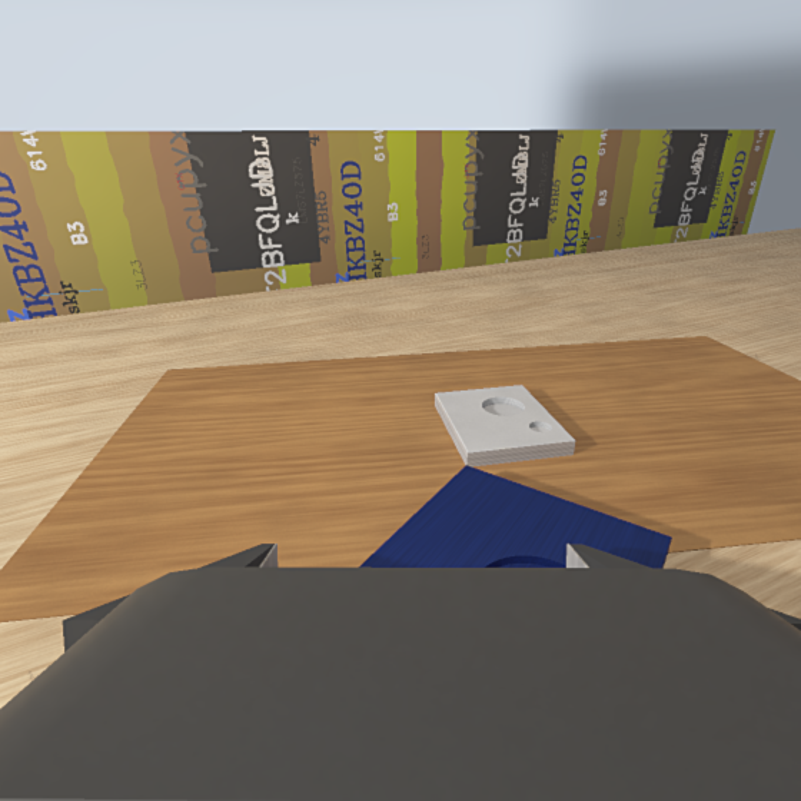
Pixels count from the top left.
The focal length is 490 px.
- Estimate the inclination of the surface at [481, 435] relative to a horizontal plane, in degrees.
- about 0°
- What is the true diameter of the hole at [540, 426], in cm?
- about 1.1 cm
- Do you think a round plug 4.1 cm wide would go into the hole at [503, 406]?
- no
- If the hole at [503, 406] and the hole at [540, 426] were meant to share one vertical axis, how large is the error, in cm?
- about 2.8 cm
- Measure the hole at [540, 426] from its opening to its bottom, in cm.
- about 0.3 cm
